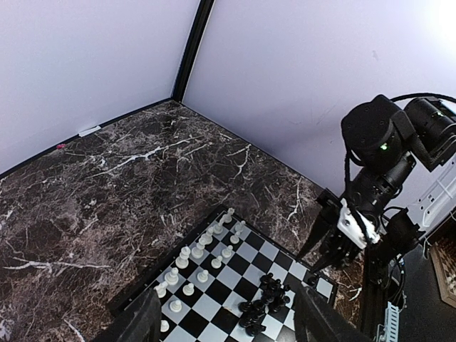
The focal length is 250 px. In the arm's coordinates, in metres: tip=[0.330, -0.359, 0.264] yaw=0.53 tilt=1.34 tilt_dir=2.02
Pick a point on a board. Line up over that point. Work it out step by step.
Board: at (208, 318)
Spot straight below the gripper: below the image
Offset right in the image: about 0.054 m
Offset up in the image: about 0.067 m
Image right, in the arm's axes = (cos(yaw), sin(yaw)) = (cos(0.53), sin(0.53)) = (0.863, 0.506)
Image up, in the arm's axes = (-sin(yaw), cos(yaw)) = (-0.506, 0.863)
Move = offset right * image right + offset up * image up = 0.054 * (0.863, 0.506) + 0.067 * (-0.506, 0.863) = (0.013, 0.085) m
New position = tip + move = (0.330, -0.359) + (0.013, 0.085) = (0.343, -0.274) m
Distance to move = sqrt(0.013^2 + 0.085^2) = 0.086 m
Lined up before the move (within 0.02 m)? 0.086 >= 0.02, so no
